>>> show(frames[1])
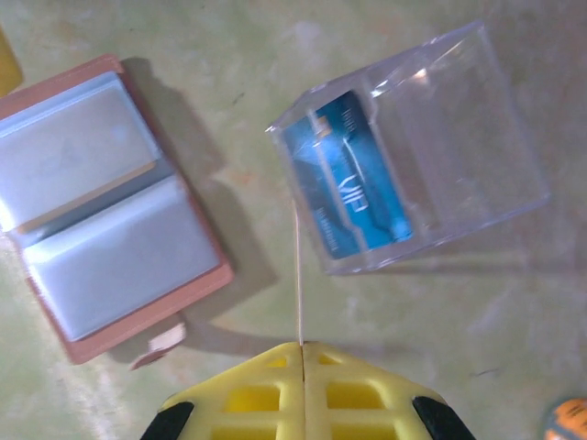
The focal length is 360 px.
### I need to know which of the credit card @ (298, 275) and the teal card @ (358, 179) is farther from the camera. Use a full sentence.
Between the credit card @ (298, 275) and the teal card @ (358, 179), the greater distance from the camera belongs to the credit card.

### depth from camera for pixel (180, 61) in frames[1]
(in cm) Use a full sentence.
The distance between the lens and pixel (180, 61) in frames[1] is 22.8 cm.

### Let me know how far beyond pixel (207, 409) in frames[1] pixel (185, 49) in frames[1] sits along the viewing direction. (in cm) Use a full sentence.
From the camera, pixel (185, 49) in frames[1] is more distant than pixel (207, 409) in frames[1] by 16.8 cm.

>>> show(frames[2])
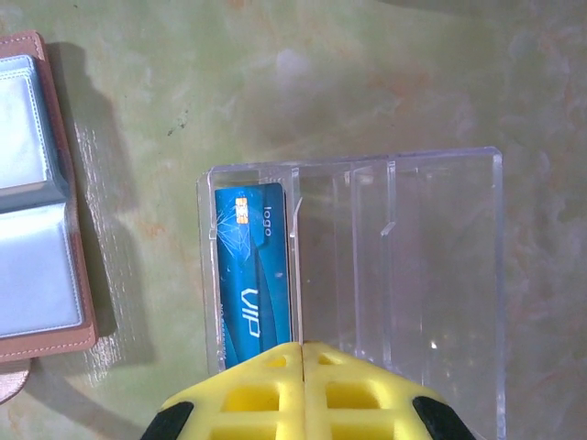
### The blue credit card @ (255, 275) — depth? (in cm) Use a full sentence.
The z-distance from the camera to the blue credit card @ (255, 275) is 14.1 cm.

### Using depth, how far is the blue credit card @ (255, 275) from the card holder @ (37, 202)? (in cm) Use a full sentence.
The straight-line distance between the blue credit card @ (255, 275) and the card holder @ (37, 202) is 12.1 cm.

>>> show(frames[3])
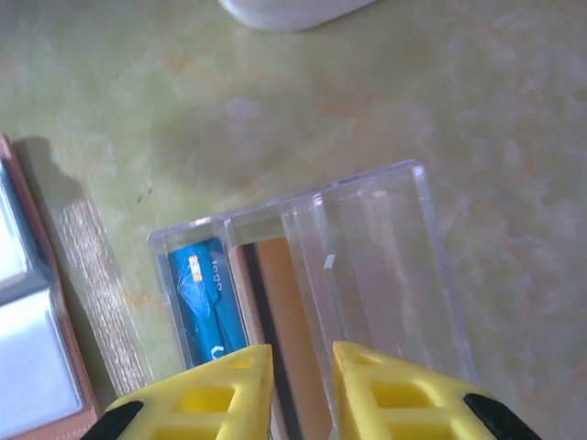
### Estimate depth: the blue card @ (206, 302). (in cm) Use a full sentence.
The distance between the lens and the blue card @ (206, 302) is 14.8 cm.

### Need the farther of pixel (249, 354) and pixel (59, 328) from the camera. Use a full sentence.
Of pixel (249, 354) and pixel (59, 328), the one with the larger depth is pixel (59, 328).

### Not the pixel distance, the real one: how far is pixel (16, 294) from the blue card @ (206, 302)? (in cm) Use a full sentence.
The segment joining pixel (16, 294) and the blue card @ (206, 302) has a length of 10.5 cm.

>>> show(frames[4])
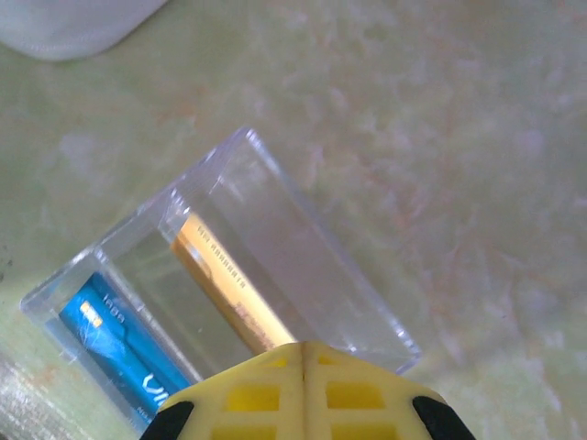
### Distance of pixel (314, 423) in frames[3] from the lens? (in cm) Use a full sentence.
The estimated depth of pixel (314, 423) in frames[3] from the camera is 13.3 cm.

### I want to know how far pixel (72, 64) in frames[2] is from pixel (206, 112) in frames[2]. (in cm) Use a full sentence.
Between pixel (72, 64) in frames[2] and pixel (206, 112) in frames[2], the distance is 7.3 cm.

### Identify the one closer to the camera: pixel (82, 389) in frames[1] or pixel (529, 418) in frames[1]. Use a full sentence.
Between pixel (82, 389) in frames[1] and pixel (529, 418) in frames[1], the one closer to the camera is pixel (82, 389) in frames[1].

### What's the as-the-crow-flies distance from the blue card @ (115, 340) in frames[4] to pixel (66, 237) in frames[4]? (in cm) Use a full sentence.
distance from the blue card @ (115, 340) in frames[4] to pixel (66, 237) in frames[4] is roughly 6.1 cm

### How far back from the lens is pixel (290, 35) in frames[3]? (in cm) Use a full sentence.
Along the camera's viewing axis, pixel (290, 35) in frames[3] is 18.0 cm out.

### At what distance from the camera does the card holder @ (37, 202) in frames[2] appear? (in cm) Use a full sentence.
The camera sees the card holder @ (37, 202) in frames[2] at a depth of 17.5 cm.

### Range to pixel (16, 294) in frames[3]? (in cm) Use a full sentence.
In camera coordinates, pixel (16, 294) in frames[3] has a depth of 17.5 cm.

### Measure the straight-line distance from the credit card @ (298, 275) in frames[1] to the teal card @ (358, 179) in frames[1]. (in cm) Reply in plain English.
Straight-line distance, the credit card @ (298, 275) in frames[1] to the teal card @ (358, 179) in frames[1]: 7.5 cm.

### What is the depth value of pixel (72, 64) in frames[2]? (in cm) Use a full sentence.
The depth of pixel (72, 64) in frames[2] is 17.9 cm.

